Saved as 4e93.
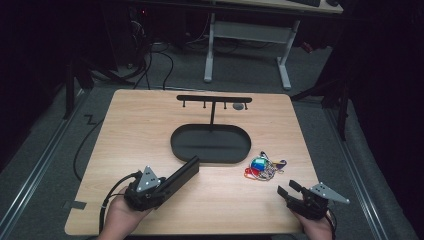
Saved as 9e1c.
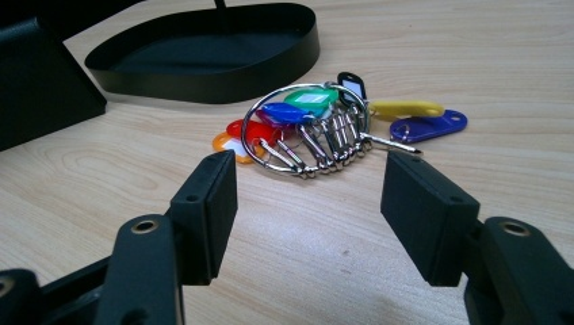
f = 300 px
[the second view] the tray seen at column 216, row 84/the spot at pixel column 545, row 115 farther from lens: the tray seen at column 216, row 84
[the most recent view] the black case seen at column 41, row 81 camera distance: 26.4 centimetres
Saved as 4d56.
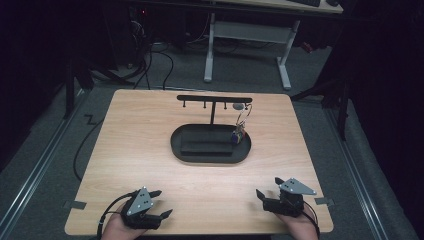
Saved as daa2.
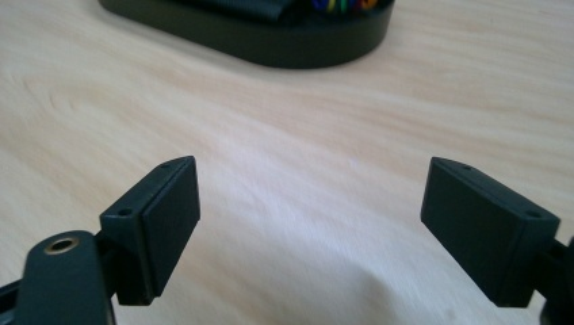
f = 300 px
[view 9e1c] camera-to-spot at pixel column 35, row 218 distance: 20.4 centimetres
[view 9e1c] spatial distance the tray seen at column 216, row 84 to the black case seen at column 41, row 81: 16.3 centimetres
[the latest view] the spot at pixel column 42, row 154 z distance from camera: 16.2 centimetres
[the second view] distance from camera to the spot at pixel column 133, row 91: 30.8 centimetres
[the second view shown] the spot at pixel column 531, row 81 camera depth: 19.8 centimetres
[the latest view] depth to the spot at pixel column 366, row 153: 16.3 centimetres
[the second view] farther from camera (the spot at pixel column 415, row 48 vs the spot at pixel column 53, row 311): the spot at pixel column 415, row 48
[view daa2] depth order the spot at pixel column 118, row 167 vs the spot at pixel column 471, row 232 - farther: the spot at pixel column 118, row 167
